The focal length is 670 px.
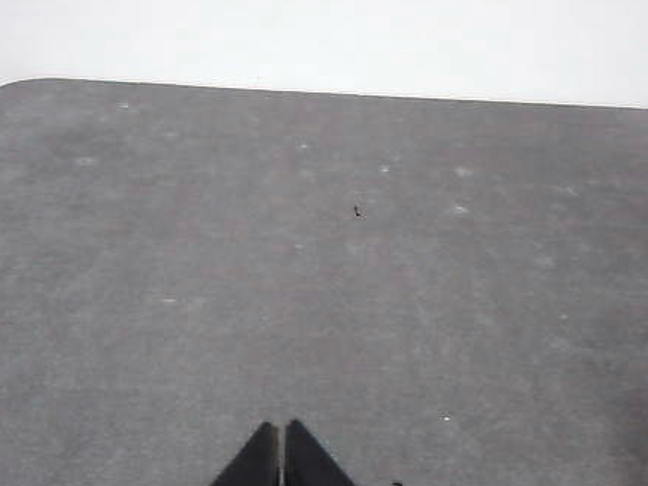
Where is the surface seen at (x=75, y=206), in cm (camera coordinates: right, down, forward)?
(-17.3, -2.5, 46.2)

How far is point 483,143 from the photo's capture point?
2.069ft

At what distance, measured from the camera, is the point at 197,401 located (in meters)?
0.302

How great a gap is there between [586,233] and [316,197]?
0.191 metres

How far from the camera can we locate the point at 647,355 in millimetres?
365

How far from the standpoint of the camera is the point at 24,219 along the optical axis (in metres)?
0.440

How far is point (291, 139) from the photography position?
1.982ft

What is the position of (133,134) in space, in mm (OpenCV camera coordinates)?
(-167, -95, 589)

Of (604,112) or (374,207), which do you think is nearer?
(374,207)

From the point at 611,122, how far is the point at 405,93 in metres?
0.205

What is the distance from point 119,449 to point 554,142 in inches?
19.94

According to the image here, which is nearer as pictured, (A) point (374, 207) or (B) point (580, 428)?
(B) point (580, 428)

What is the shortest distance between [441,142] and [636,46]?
0.255 meters

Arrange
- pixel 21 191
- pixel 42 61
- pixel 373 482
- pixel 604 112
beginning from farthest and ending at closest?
pixel 604 112, pixel 42 61, pixel 21 191, pixel 373 482

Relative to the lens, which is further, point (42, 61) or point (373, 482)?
point (42, 61)

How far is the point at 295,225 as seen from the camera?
463mm

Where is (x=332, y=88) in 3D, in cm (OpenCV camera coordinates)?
(0.9, -16.2, 72.2)

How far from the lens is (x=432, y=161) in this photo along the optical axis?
0.582 meters

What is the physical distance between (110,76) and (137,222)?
0.314 metres

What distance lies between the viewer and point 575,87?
739 millimetres

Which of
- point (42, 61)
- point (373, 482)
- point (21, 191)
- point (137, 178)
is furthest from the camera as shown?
point (42, 61)

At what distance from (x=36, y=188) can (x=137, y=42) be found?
0.261 meters

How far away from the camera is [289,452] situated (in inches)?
4.35
